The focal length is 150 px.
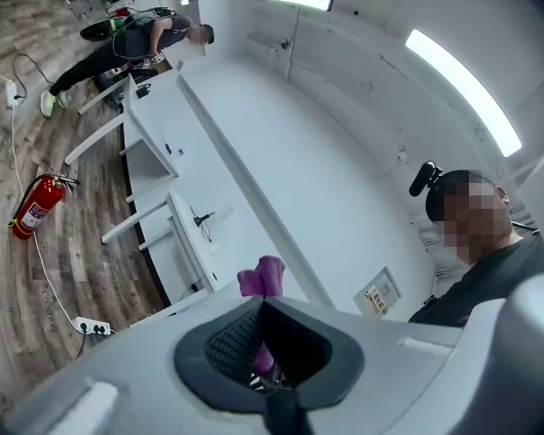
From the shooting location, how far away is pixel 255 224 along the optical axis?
155.1cm

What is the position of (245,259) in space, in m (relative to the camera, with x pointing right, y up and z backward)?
(-0.252, -0.402, -1.432)

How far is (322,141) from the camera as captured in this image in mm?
1895

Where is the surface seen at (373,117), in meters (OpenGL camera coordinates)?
(1.282, 1.245, -1.586)

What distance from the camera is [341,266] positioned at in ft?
4.716

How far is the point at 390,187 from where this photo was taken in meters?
1.816

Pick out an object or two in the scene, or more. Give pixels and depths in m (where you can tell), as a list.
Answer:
- small extinguisher (37, 206)
- cloth (263, 277): 0.182 m

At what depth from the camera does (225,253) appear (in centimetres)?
142.9

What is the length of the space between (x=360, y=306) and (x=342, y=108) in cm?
247.4

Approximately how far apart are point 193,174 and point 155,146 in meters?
0.567

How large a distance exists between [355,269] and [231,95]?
290.4 centimetres

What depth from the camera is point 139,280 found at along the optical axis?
1.054 metres

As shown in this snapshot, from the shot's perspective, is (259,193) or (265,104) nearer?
(259,193)

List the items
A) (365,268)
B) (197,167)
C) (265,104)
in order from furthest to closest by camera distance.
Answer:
(265,104)
(197,167)
(365,268)

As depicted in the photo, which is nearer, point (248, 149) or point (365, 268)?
point (365, 268)

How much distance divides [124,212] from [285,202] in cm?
177.9

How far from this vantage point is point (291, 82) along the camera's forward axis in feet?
7.377

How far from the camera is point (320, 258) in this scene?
143.6 centimetres
